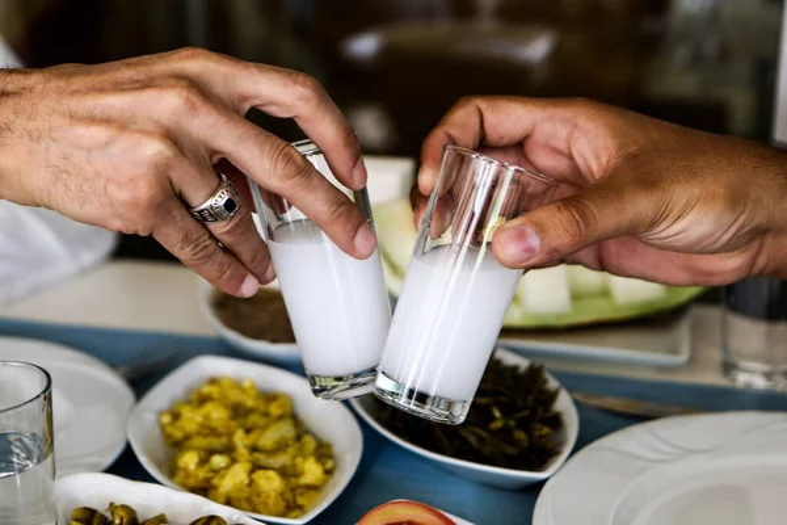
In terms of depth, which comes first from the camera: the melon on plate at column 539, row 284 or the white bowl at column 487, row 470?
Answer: white bowl
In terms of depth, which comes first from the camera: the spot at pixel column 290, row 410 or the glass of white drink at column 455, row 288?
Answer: glass of white drink at column 455, row 288
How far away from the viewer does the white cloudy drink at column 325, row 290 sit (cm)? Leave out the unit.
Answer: 74.6
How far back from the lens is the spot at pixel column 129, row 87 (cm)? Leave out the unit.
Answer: 73.2
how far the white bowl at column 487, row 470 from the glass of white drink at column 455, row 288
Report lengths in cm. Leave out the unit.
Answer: 12.6
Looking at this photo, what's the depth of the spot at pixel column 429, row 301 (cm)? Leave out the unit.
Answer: 71.9
